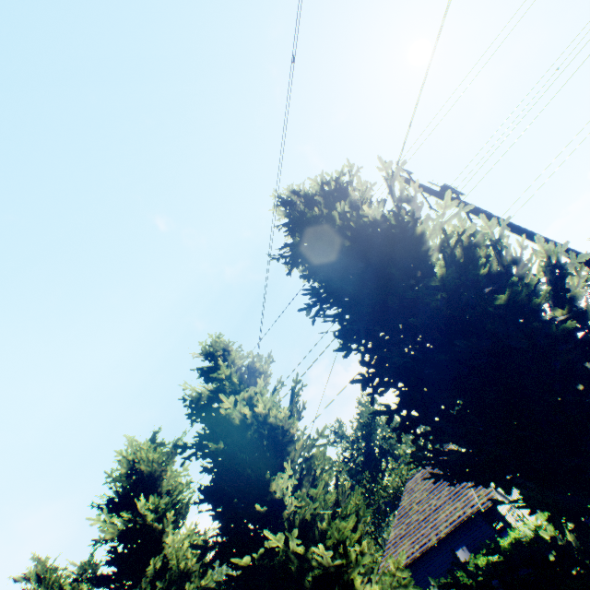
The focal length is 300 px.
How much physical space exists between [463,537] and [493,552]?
2268 cm

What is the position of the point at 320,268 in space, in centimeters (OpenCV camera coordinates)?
(51, -53, 593)

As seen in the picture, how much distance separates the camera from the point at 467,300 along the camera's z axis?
468 centimetres

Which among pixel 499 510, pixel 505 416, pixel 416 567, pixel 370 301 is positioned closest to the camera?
pixel 505 416

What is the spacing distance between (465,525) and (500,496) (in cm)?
393

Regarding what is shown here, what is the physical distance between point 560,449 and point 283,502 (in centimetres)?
530

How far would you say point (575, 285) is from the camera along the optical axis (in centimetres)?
441

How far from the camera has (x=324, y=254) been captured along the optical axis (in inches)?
238

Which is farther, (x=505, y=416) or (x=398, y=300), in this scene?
(x=398, y=300)

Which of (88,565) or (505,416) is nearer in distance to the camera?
(505,416)

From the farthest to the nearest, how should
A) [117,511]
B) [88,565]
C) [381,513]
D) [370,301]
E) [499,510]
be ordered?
[381,513] > [499,510] > [88,565] > [117,511] > [370,301]

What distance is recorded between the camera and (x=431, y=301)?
446cm

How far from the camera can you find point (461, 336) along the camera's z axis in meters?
4.84

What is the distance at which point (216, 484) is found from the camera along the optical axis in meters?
6.79

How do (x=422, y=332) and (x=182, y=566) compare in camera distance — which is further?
(x=182, y=566)

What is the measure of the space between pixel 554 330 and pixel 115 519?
1177 cm

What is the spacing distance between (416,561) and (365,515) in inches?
865

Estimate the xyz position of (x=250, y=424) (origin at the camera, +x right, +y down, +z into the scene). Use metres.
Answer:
(-1.06, 3.08, 7.01)

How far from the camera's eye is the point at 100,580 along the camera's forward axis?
863 centimetres

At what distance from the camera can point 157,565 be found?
323 inches

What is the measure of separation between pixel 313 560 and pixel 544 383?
15.1 ft

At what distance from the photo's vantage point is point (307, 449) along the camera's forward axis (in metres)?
7.57

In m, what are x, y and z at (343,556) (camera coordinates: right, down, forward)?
(0.87, 4.68, 5.29)
